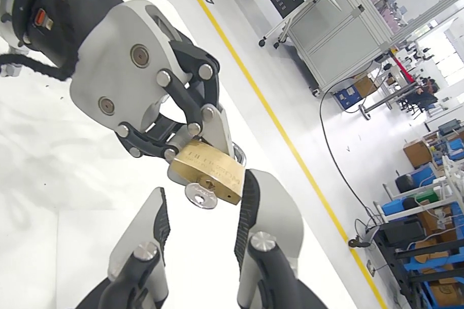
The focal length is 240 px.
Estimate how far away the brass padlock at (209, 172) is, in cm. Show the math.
Physical size ≈ 2.8 cm
Edges: (202, 186), (221, 151)
Size in the image = √((221 − 202)² + (186 − 151)²) = 40 px
Depth = focal length × physical size ÷ size in the image = 240 × 2.8 ÷ 40 = 16.8 cm
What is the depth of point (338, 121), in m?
3.025
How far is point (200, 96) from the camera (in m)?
0.156
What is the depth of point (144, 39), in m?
0.133
